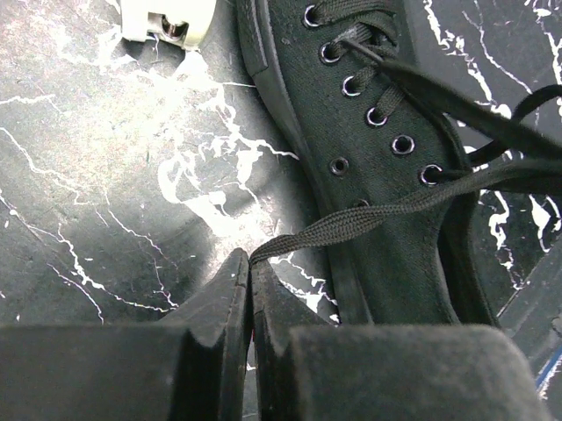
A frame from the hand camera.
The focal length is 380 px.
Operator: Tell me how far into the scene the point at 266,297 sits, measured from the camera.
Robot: 97 mm
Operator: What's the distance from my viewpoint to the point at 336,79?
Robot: 163 mm
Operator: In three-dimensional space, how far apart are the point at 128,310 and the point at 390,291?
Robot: 122 mm
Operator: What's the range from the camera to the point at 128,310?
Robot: 170 mm
